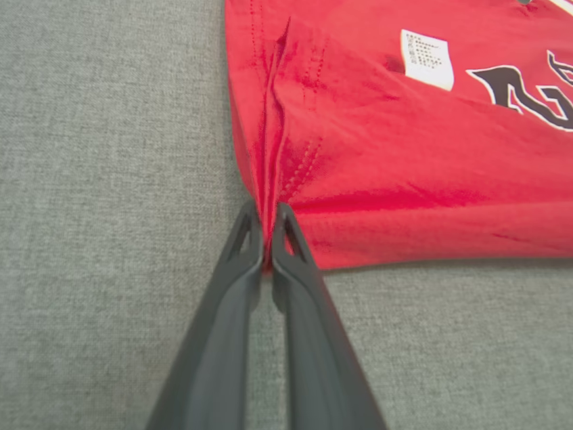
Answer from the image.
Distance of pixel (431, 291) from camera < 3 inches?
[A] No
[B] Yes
[A]

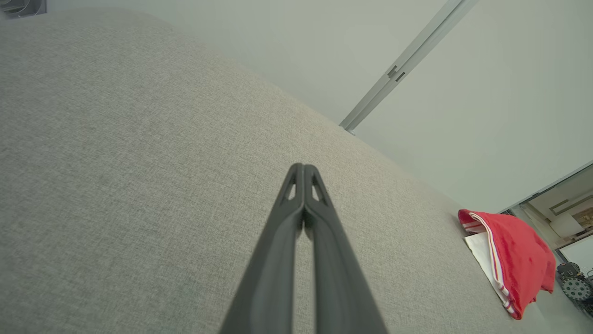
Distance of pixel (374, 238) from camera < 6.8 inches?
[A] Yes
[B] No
[B]

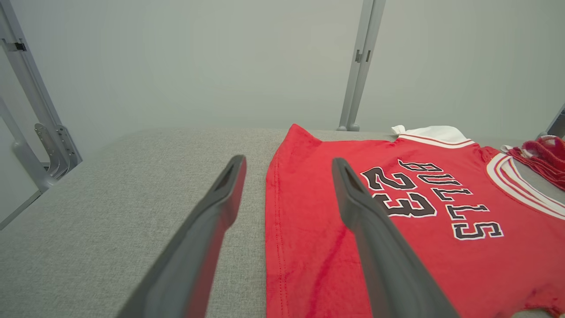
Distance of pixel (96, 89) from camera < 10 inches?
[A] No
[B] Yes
[A]

